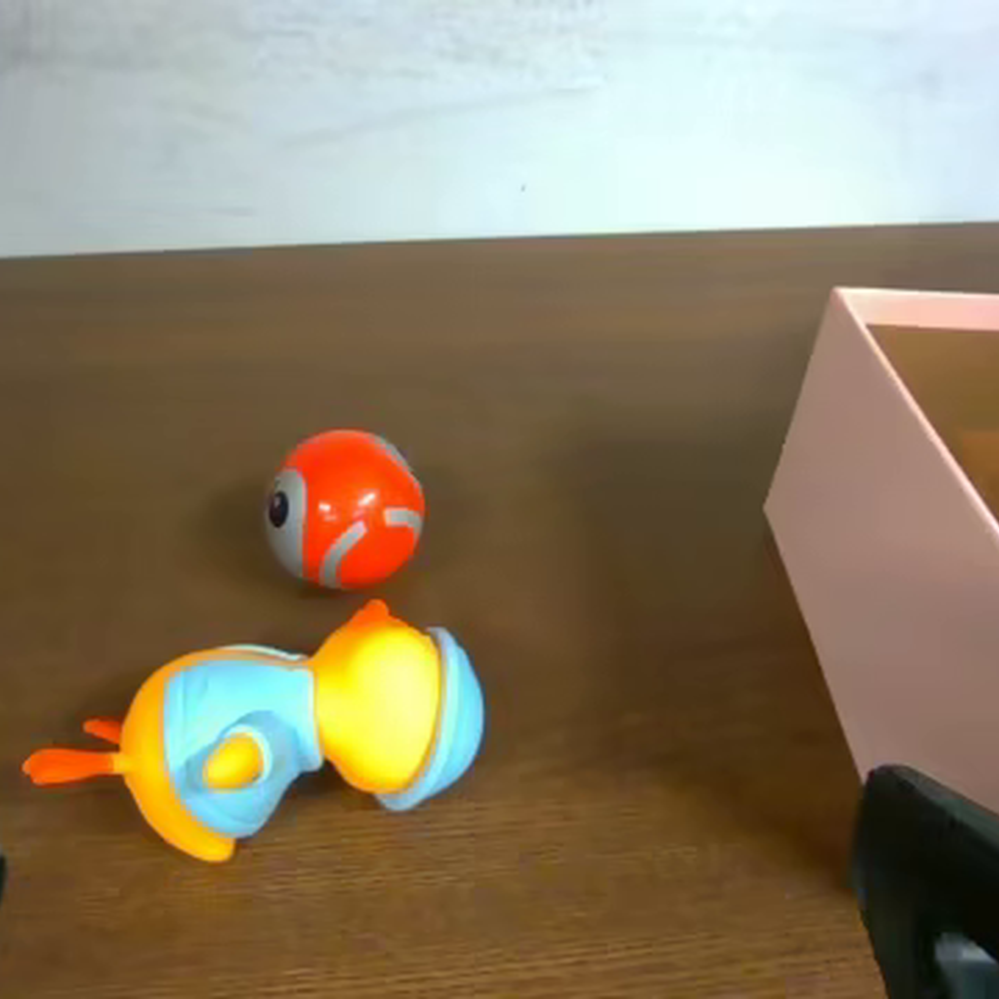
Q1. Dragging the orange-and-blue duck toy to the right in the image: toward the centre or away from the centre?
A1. toward the centre

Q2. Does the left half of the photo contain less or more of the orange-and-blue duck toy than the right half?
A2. more

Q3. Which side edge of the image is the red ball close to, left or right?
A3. left

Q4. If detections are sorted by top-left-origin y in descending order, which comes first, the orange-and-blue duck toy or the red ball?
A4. the orange-and-blue duck toy

